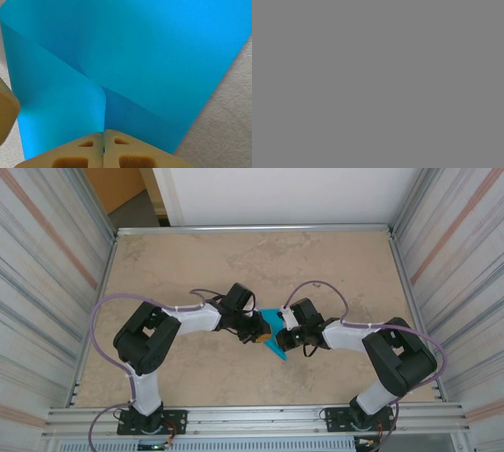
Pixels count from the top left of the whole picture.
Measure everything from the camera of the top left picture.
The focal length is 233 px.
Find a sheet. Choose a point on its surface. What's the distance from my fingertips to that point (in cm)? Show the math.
Where the fingertips would meet: at (105, 141), depth ≈ 9.4 cm
Sheet: at (152, 6), depth ≈ 9.0 cm
Forward = object depth - fingertip depth = 9.0 - 9.4 = -0.4 cm
Right of the fingertips ≈ 1.8 cm
Down from the fingertips ≈ -5.4 cm
Total distance = √(forward² + right² + down²) = √((-0.4)² + 1.8² + (-5.4)²) = 5.7 cm
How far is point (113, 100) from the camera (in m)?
0.095
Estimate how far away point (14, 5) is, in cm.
11.9
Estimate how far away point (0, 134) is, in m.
0.068
